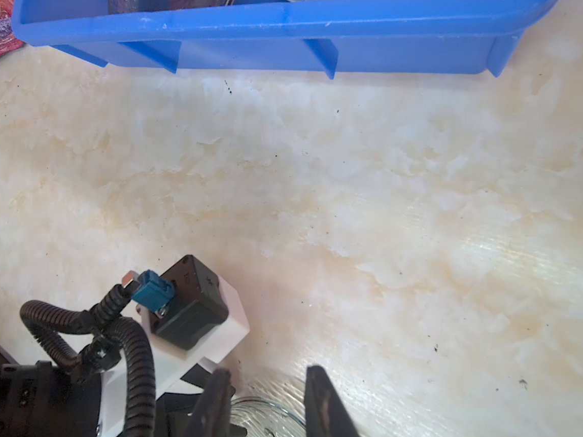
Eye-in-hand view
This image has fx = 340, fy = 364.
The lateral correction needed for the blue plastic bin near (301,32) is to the right.
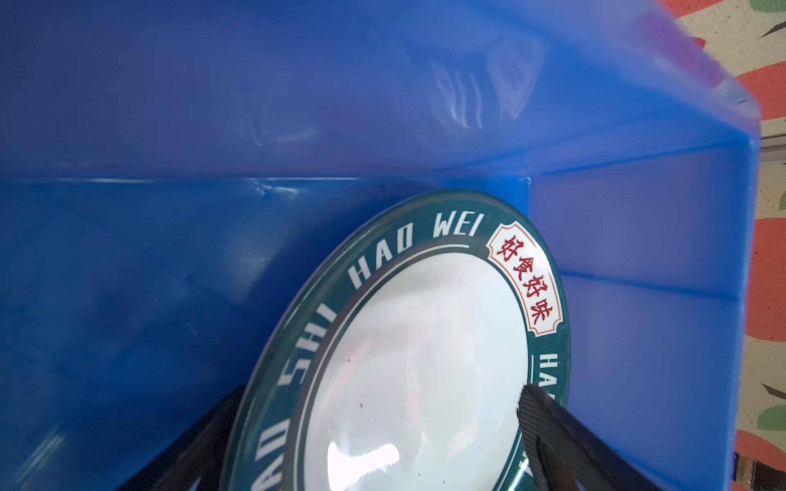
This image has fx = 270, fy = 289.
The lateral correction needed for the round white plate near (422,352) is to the right.
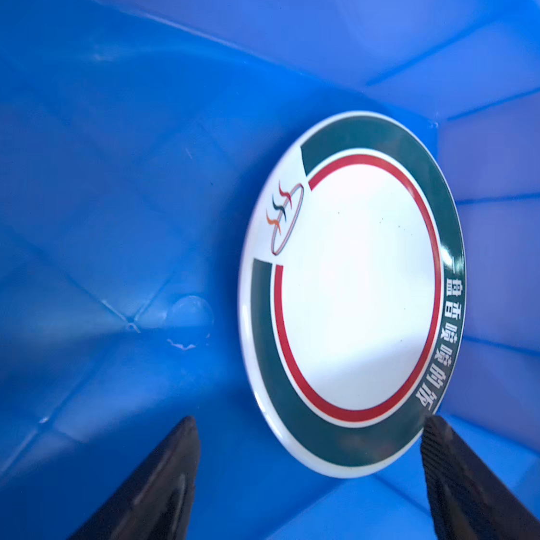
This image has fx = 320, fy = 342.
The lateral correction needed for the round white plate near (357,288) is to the right.
